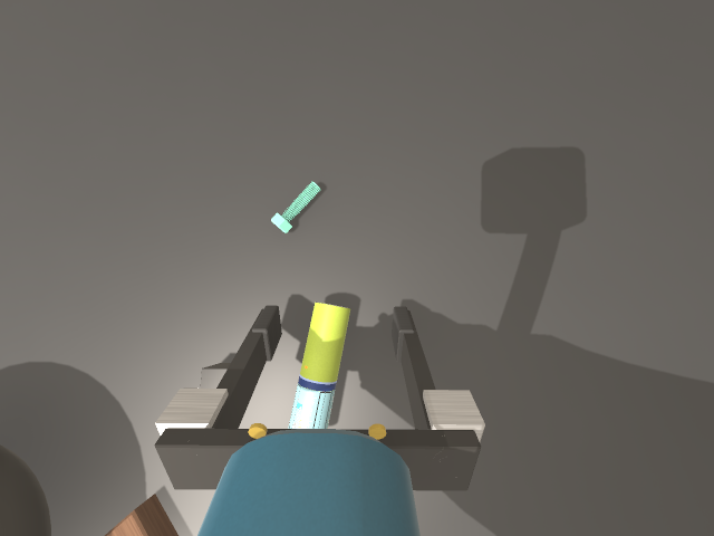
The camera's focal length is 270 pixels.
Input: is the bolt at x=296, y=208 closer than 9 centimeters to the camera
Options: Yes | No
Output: No
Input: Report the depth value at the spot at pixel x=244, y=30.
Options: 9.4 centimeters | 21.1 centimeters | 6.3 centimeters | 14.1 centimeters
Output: 21.1 centimeters
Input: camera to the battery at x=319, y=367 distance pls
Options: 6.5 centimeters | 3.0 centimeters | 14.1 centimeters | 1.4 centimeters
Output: 14.1 centimeters
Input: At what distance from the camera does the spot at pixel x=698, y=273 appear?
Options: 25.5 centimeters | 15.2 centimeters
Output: 15.2 centimeters
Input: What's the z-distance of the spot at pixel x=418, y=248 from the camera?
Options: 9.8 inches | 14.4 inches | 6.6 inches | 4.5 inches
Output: 6.6 inches
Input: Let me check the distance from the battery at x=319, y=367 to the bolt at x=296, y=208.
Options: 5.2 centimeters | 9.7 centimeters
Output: 9.7 centimeters
